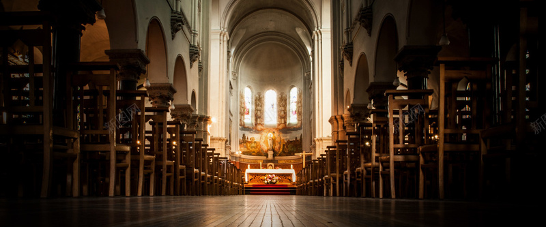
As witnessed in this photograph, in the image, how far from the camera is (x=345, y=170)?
9.98 meters

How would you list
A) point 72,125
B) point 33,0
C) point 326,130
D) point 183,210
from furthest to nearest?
point 326,130
point 33,0
point 72,125
point 183,210

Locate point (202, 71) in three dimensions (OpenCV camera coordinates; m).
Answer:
(-2.71, -1.62, 17.73)

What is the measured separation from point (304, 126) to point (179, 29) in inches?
859

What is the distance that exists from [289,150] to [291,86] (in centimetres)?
538

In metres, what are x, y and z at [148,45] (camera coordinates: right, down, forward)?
(-3.09, -1.69, 11.48)

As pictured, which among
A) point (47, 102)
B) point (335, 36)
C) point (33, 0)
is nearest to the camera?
point (47, 102)

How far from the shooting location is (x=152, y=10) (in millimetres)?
10125

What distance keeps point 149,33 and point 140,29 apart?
2.30 m

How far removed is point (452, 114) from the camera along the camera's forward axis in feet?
16.7

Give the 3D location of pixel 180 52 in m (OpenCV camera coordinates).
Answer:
(-2.68, -1.78, 13.41)

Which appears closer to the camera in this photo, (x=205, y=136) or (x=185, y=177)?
(x=185, y=177)

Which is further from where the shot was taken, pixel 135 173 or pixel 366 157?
pixel 366 157

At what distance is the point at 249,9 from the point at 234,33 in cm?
187

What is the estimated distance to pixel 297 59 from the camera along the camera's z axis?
3534 centimetres

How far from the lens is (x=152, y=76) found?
1169cm

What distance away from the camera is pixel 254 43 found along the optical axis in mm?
34250

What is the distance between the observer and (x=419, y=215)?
65.1 inches

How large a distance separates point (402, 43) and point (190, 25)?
353 inches

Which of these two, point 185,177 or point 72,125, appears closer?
point 72,125

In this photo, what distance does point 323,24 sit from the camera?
24.0 m

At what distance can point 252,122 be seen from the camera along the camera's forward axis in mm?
36375

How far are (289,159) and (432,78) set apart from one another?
17.1 m
